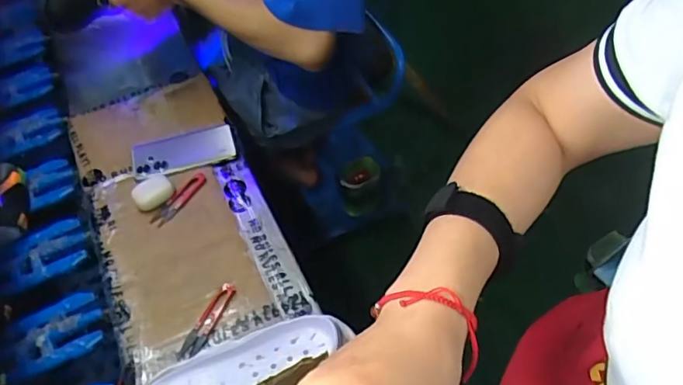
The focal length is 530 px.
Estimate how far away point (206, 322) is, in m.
0.64
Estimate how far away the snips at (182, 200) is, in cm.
77.0
